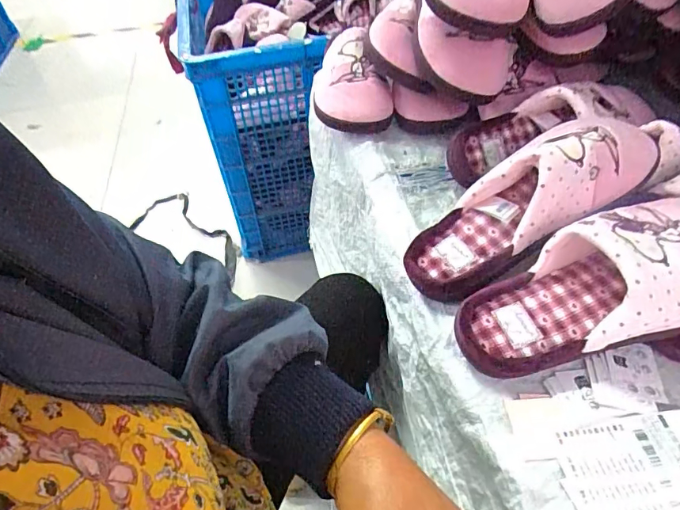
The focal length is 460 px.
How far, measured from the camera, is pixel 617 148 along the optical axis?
0.406m

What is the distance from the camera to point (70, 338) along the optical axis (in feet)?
0.630

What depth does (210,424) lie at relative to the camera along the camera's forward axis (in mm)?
304

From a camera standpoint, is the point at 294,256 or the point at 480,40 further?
the point at 294,256

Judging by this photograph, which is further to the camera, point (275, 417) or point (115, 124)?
point (115, 124)

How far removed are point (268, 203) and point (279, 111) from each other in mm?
222

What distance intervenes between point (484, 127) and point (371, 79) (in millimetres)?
155

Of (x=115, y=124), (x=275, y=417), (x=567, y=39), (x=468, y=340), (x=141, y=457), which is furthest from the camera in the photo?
(x=115, y=124)

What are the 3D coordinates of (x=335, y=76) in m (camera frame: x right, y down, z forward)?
(-0.007, -0.229, 0.592)

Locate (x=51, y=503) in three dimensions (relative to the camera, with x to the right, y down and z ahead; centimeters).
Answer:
(-10.3, 8.9, 15.9)

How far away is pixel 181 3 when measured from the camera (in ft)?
2.927

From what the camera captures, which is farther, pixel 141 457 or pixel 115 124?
pixel 115 124

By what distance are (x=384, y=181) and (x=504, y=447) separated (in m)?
0.302

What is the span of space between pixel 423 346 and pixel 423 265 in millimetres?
74

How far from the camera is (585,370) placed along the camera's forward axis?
14.97 inches

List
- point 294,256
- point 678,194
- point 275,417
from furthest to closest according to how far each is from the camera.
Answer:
point 294,256 → point 678,194 → point 275,417

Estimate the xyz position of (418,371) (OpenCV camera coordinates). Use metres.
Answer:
(0.076, 0.114, 0.461)

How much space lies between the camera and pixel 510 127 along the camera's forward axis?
521 millimetres

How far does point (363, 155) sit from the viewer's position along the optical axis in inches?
22.31

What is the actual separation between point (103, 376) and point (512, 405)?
297 millimetres

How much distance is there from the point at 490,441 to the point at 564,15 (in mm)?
395

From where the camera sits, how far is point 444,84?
54.8 centimetres

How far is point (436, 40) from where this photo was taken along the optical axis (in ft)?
1.698
